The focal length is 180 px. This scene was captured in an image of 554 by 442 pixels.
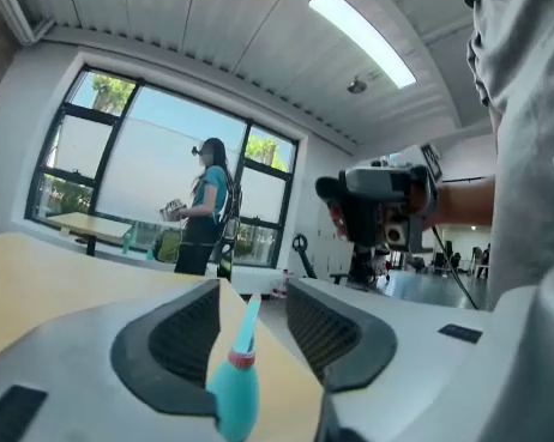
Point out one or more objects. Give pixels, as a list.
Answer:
- bottle (235,395)

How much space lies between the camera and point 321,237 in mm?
2415

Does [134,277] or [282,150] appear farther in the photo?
[282,150]

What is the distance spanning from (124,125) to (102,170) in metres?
0.658

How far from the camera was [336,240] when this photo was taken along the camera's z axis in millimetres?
2568

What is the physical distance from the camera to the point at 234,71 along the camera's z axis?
5.919 feet

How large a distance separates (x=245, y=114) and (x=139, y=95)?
1560mm

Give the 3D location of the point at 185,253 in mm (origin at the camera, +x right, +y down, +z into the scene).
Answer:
(-652, 250, 1211)

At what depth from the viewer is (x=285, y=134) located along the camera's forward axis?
9.287ft

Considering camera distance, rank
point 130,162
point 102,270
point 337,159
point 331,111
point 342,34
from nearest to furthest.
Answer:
point 102,270 < point 342,34 < point 130,162 < point 331,111 < point 337,159

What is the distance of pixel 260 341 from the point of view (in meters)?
0.431

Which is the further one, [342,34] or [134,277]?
[342,34]

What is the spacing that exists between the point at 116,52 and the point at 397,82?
3198 mm

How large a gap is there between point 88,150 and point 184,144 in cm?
128.3

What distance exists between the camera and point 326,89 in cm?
198.0

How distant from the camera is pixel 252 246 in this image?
2784 millimetres

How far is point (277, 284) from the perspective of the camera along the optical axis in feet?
8.583

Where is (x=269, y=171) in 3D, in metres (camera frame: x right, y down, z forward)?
(-0.114, -0.765, 2.749)
